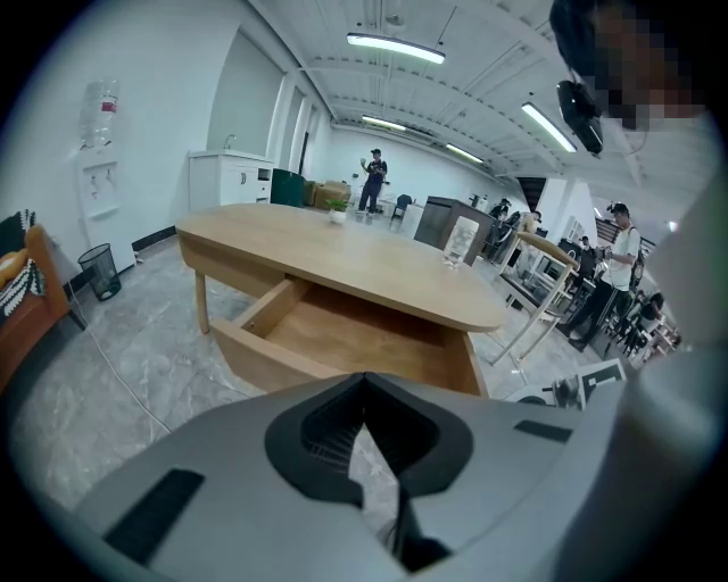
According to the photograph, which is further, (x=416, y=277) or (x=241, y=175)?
(x=241, y=175)

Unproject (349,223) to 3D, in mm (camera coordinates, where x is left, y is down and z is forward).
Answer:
(55, -259, 637)

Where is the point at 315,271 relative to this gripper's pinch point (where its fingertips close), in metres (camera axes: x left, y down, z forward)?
(0.084, -0.083, 0.152)

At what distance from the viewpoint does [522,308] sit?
63.85 inches

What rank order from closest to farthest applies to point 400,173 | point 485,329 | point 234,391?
1. point 485,329
2. point 234,391
3. point 400,173

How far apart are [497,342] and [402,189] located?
4.39 meters

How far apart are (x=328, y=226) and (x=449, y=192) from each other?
4897 millimetres

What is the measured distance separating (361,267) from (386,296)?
8.9cm

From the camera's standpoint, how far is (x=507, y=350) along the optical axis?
0.70 m

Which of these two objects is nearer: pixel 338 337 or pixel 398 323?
pixel 338 337

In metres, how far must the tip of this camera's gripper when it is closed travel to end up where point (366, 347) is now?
0.18

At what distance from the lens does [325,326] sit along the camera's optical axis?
0.983ft

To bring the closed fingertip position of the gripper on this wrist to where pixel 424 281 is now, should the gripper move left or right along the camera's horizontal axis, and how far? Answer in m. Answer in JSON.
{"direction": "right", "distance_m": 0.116}

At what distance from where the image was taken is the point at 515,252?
297.4 cm

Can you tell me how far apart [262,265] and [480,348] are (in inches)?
45.24

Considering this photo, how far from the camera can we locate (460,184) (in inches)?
150.55

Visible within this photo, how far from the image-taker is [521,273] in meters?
2.98

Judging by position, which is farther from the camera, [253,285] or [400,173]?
[400,173]

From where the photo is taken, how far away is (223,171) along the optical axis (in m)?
1.07

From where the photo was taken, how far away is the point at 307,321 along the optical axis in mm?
299

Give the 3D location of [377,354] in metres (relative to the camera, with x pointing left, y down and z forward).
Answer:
(-0.023, 0.110, 0.282)

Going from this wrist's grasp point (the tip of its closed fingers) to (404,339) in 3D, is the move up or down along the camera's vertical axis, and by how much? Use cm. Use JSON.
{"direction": "down", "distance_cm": 4.4}

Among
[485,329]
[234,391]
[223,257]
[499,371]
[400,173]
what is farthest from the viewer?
[400,173]

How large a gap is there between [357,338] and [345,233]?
32.6 centimetres

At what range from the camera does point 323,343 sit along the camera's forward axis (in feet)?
0.89

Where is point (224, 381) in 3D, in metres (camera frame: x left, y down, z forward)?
(0.454, 0.299, 0.426)

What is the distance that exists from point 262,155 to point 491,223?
3.48 metres
